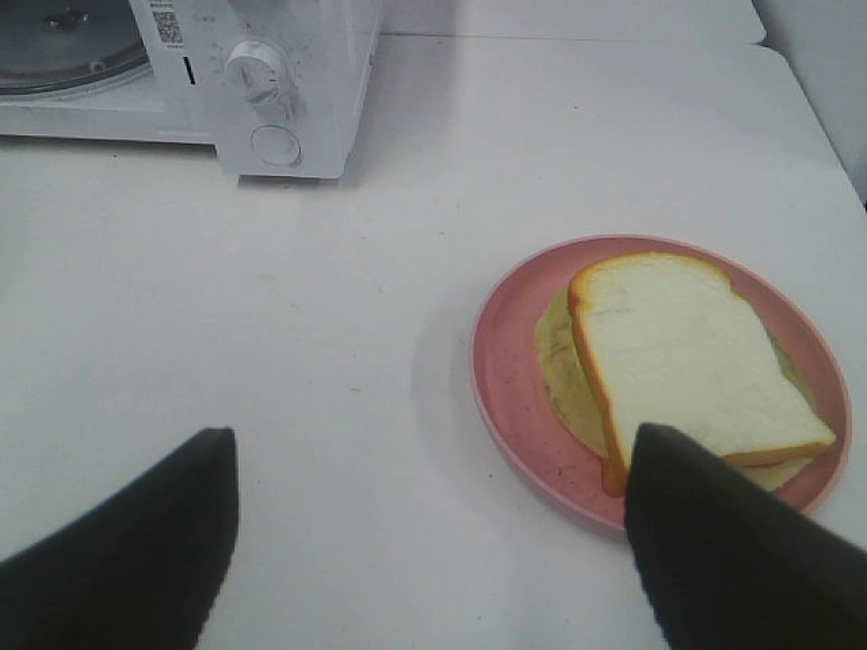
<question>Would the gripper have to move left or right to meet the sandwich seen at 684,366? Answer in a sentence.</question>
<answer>I'm going with right.</answer>
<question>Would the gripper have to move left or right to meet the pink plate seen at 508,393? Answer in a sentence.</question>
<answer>I'm going with right.</answer>
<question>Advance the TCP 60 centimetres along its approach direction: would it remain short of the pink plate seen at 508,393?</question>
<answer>No.</answer>
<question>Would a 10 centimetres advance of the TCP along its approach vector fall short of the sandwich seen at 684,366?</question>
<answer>Yes.</answer>
